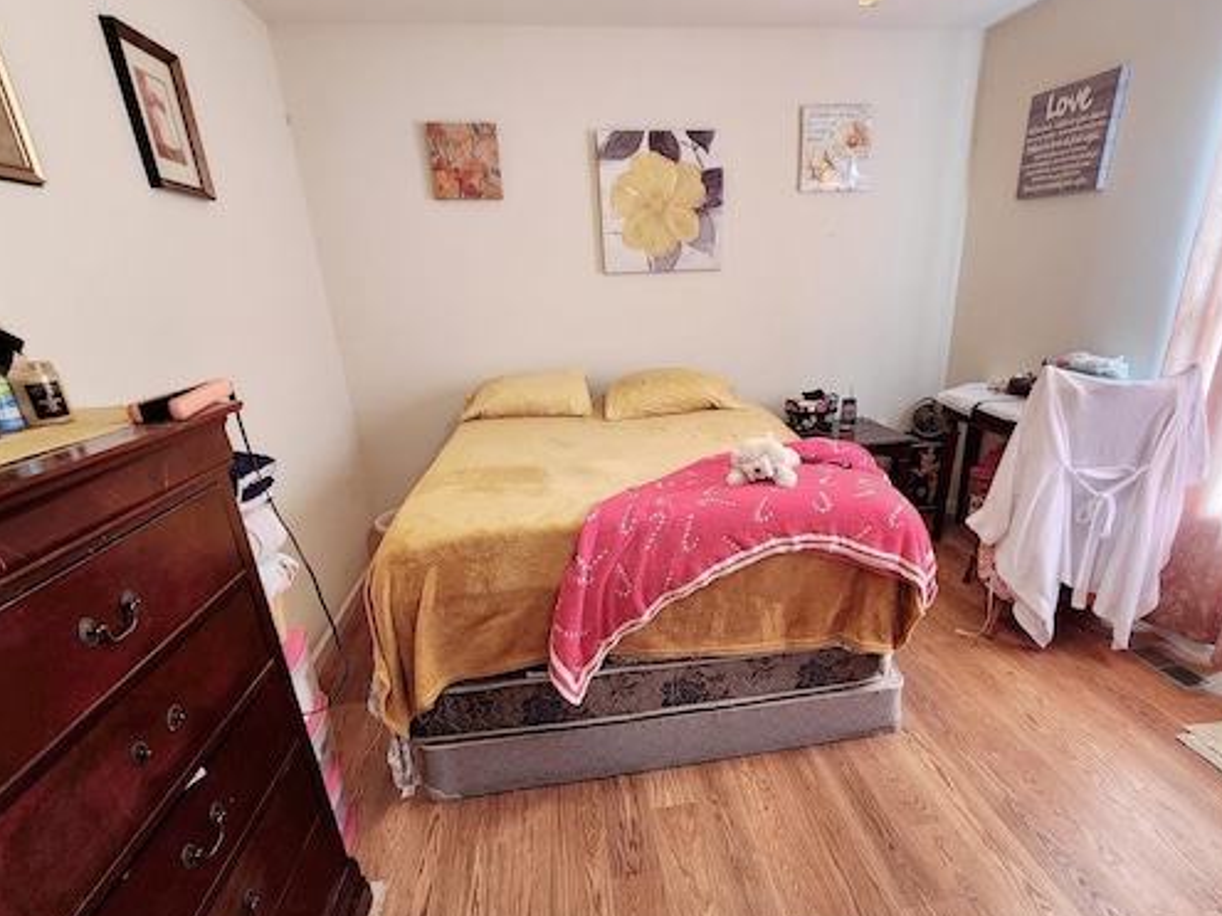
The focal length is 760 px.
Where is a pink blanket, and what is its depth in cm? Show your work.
Pixel: (727, 541)
Opposite edges: (559, 596), (899, 492)
Size in the image = √((899 − 559)² + (596 − 492)²) = 356 px
Actual size ≈ 92.5 cm
Distance from the camera = focal length × actual size / size in the image = 760 × 92.5 / 356 = 197.5 cm
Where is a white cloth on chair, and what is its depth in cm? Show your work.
Pixel: (1094, 495)
Opposite edges: (1030, 635), (1146, 381)
Size in the image = √((1146 − 1030)² + (635 − 381)²) = 279 px
Actual size ≈ 86.9 cm
Distance from the camera = focal length × actual size / size in the image = 760 × 86.9 / 279 = 236.7 cm
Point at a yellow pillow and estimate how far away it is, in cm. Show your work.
Pixel: (667, 393)
Opposite edges: (606, 401), (731, 388)
Size in the image = √((731 − 606)² + (401 − 388)²) = 126 px
Actual size ≈ 53.8 cm
Distance from the camera = focal length × actual size / size in the image = 760 × 53.8 / 126 = 324.5 cm
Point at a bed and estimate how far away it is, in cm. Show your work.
Pixel: (657, 657)
Opposite edges: (366, 603), (934, 588)
Size in the image = √((934 − 366)² + (603 − 588)²) = 568 px
Actual size ≈ 154.5 cm
Distance from the camera = focal length × actual size / size in the image = 760 × 154.5 / 568 = 206.7 cm
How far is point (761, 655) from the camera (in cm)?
210.3
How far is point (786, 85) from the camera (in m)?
3.244
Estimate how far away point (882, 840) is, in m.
1.927
